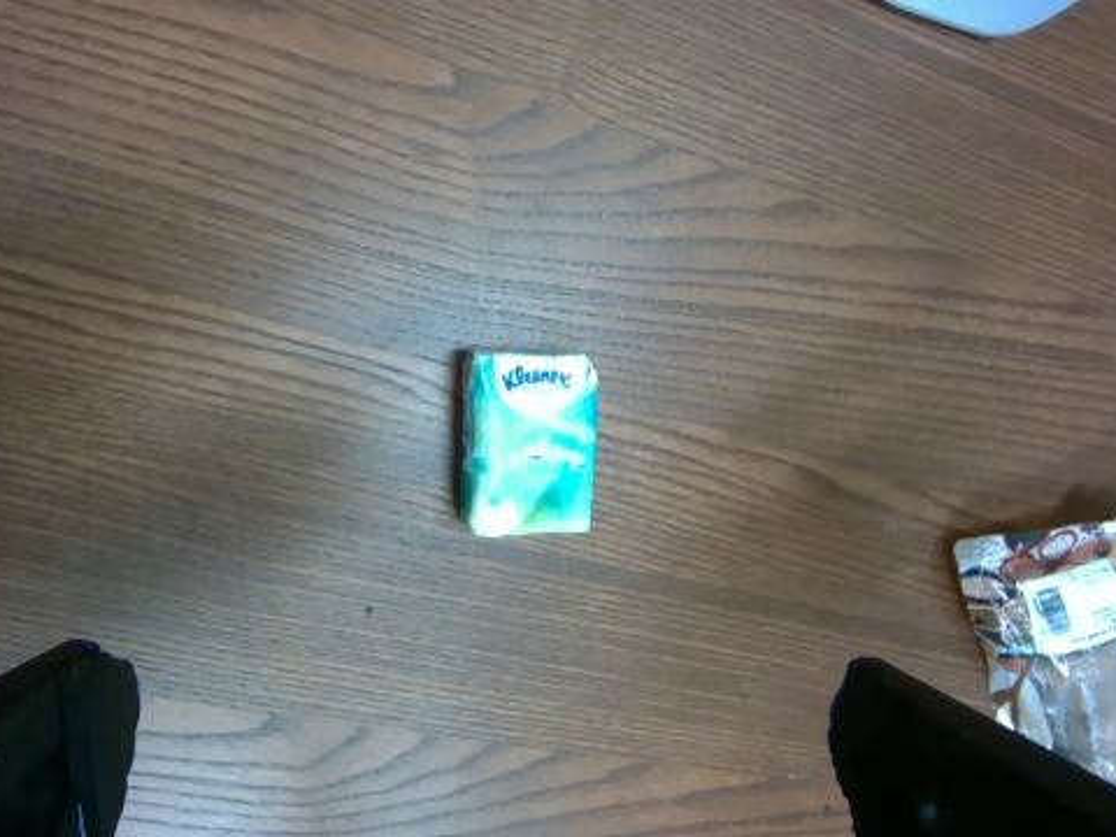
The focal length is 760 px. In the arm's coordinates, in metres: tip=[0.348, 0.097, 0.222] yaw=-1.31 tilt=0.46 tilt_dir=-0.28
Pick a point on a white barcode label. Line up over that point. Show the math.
White barcode label: pixel (1079, 596)
Going straight down, the gripper lands at: (339, 462)
Error right in the image ≈ 0.365 m
Error up in the image ≈ -0.071 m
Image right, in the arm's axes = (cos(yaw), sin(yaw)) = (cos(-1.31), sin(-1.31)) = (0.258, -0.966)
Image up, in the arm's axes = (-sin(yaw), cos(yaw)) = (0.966, 0.258)
Move = error right × image right + error up × image up = 0.365 × (0.258, -0.966) + (-0.071) × (0.966, 0.258) = (0.026, -0.371) m
New position = tip + move = (0.348, 0.097) + (0.026, -0.371) = (0.374, -0.274) m
Length of the move = √(0.026² + (-0.371)²) = 0.372 m
Already lined up (within 0.02 m)? 0.372 ≥ 0.02, so no
